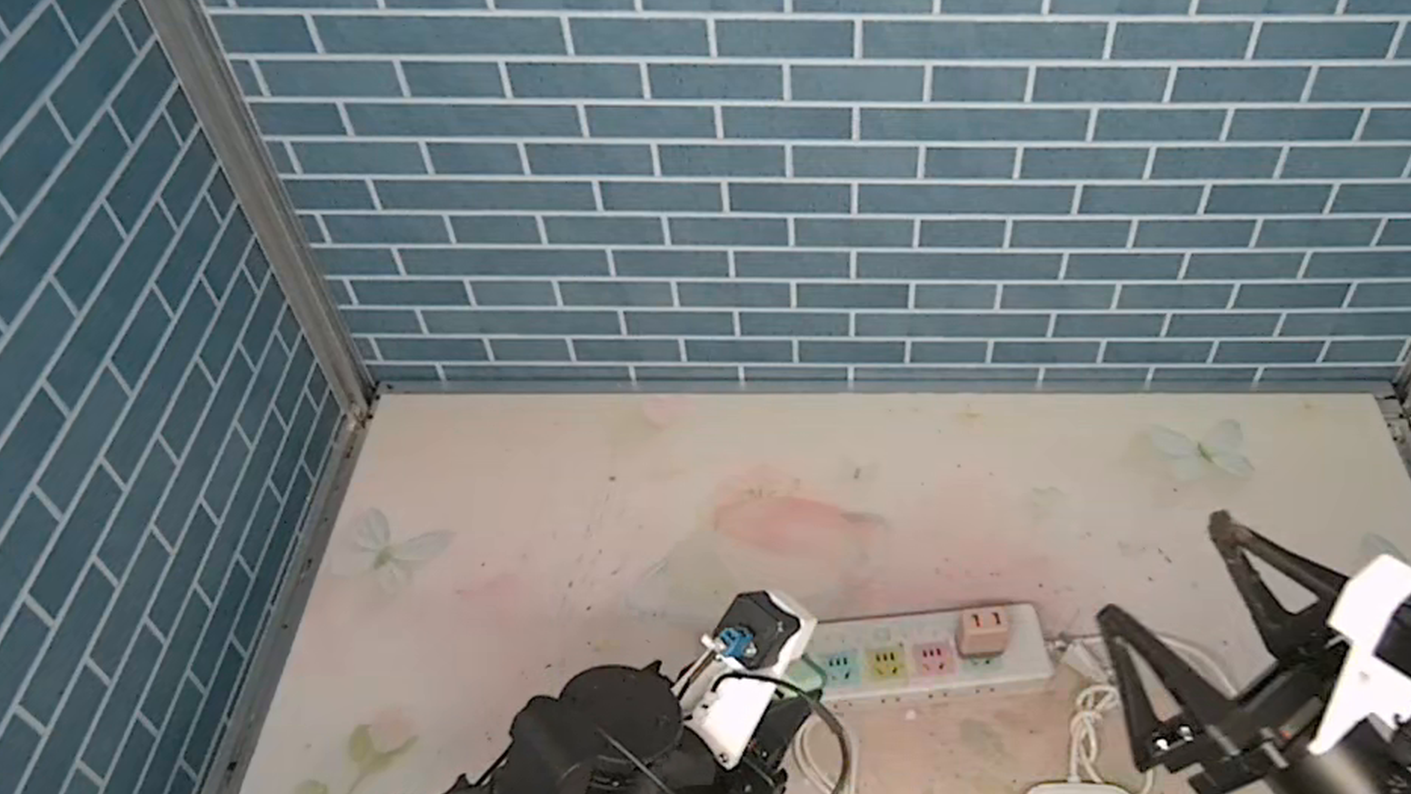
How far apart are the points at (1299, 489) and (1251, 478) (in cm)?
5.0
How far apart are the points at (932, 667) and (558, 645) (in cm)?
35.3
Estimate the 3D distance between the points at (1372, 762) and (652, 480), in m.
0.800
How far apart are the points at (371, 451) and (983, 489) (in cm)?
65.0
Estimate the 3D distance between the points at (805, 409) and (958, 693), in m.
0.394
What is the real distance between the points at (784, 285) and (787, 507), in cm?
23.4
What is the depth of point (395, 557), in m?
1.095
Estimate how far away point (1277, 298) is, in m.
1.188
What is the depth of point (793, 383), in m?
1.271
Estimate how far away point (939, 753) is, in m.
0.961
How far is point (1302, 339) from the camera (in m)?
1.236
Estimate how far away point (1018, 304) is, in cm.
118.7
